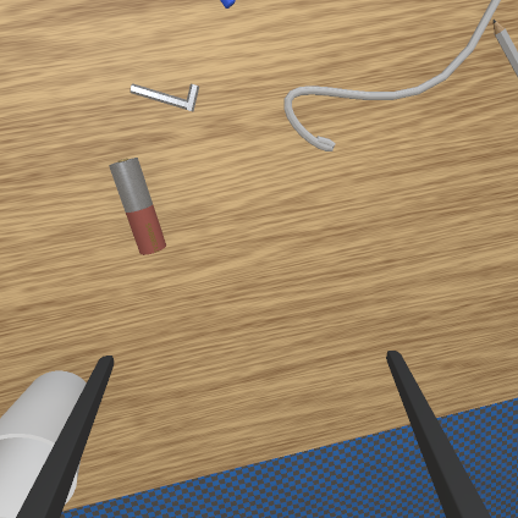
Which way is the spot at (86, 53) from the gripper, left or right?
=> left
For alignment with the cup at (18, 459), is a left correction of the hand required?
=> yes
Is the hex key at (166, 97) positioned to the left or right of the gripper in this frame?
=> left
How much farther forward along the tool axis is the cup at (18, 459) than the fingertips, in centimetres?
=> 9.1 centimetres
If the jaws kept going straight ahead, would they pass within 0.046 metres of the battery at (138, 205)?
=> no
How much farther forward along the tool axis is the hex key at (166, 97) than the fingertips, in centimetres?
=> 20.1 centimetres
